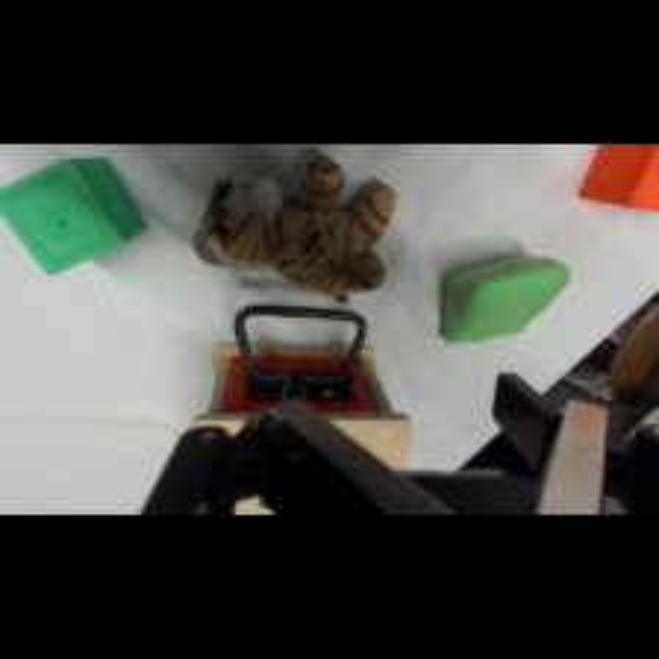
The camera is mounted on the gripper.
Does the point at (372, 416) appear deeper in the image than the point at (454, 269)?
No.

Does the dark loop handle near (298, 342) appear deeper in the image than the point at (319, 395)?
Yes.

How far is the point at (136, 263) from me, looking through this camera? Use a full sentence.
The depth at the point at (136, 263) is 29.4 cm.

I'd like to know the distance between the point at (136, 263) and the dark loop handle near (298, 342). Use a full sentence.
A string stretched from the point at (136, 263) to the dark loop handle near (298, 342) would measure 15.3 cm.

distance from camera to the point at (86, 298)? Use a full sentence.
In this image, the depth of the point at (86, 298) is roughly 30.1 cm.

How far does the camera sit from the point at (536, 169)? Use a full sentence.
The point at (536, 169) has a depth from the camera of 29.9 cm.

